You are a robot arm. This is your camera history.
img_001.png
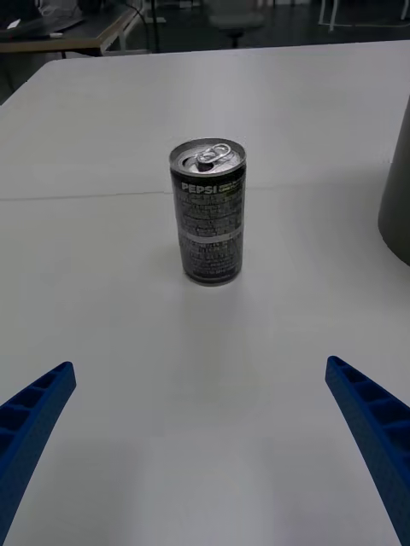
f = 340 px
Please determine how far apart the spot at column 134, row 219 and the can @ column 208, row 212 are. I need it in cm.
15
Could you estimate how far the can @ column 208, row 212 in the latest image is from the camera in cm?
23
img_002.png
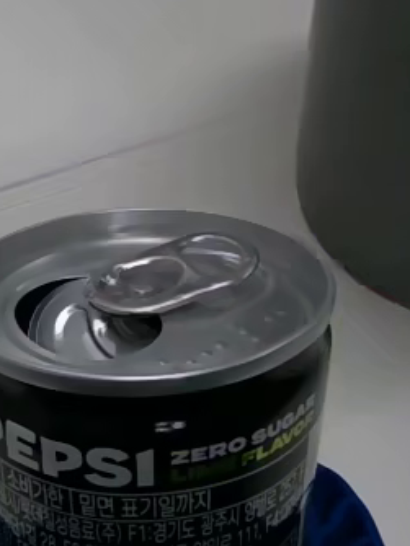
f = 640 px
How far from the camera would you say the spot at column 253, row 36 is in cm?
41
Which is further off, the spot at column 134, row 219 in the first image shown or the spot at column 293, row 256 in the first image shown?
spot at column 134, row 219 in the first image shown
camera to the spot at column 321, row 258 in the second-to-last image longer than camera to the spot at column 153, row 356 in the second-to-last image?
yes
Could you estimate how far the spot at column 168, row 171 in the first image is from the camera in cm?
42
